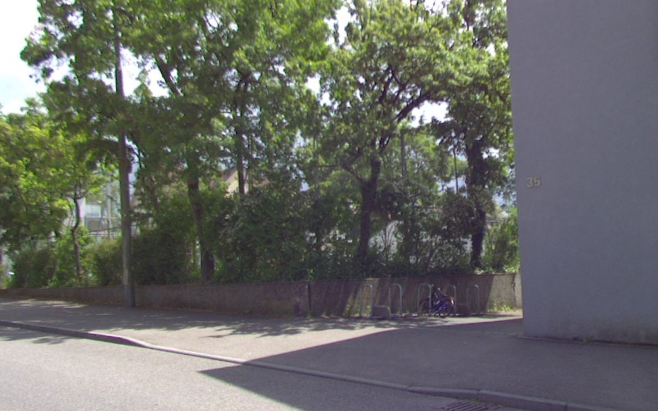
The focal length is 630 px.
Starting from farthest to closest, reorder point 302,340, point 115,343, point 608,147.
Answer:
point 115,343, point 302,340, point 608,147

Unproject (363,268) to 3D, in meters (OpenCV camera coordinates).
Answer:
(0.92, 1.60, 16.37)

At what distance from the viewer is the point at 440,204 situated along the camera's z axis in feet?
56.0

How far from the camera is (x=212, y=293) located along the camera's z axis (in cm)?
1714

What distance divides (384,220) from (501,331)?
702cm

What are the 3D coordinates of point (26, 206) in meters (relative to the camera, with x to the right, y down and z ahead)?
(-12.95, 0.11, 28.70)

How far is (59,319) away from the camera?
16.5m

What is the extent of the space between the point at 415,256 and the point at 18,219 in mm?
17025

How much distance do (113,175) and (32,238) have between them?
767 centimetres

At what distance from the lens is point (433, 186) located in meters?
18.7

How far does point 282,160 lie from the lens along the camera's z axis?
16778 millimetres

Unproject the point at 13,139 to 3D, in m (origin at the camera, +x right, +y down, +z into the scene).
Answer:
(-12.20, -2.43, 26.16)

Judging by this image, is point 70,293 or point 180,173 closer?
point 180,173

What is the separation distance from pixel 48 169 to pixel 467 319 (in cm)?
1982

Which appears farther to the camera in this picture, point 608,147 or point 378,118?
point 378,118

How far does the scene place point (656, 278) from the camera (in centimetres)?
882

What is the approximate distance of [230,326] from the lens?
43.8 feet

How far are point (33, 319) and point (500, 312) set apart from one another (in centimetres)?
1222

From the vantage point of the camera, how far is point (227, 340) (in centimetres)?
1128

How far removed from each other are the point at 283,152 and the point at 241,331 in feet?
14.6

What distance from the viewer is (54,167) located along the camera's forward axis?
26.2m

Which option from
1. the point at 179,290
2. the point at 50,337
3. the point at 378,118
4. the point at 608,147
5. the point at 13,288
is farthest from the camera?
the point at 13,288
